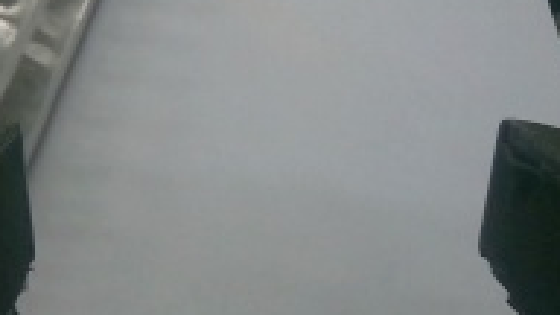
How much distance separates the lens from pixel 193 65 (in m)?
0.246

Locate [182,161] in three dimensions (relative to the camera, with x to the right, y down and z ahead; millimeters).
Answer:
(-34, 2, 213)

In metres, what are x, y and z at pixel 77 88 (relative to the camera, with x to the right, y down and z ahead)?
(-0.077, -0.026, 0.233)

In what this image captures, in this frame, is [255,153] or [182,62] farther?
[182,62]

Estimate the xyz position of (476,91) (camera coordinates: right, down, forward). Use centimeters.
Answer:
(7.2, -2.4, 24.5)

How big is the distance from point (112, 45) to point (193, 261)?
0.356ft

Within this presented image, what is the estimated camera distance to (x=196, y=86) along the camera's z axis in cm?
23.8

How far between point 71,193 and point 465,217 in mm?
125

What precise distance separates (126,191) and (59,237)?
0.026 meters

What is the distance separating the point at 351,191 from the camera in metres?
0.209

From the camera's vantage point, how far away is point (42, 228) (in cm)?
19.1

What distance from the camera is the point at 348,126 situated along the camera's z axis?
0.229m

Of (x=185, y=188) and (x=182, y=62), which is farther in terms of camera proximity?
(x=182, y=62)

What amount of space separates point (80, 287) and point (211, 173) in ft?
0.188

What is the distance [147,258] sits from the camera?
0.187 m

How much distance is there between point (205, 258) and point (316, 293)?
0.034 metres

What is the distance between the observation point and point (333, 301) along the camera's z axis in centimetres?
18.2

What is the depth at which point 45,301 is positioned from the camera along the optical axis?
17.4 cm

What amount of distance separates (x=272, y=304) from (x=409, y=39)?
13.5cm

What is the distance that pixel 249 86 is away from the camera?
240 mm

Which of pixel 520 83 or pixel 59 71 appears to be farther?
pixel 520 83
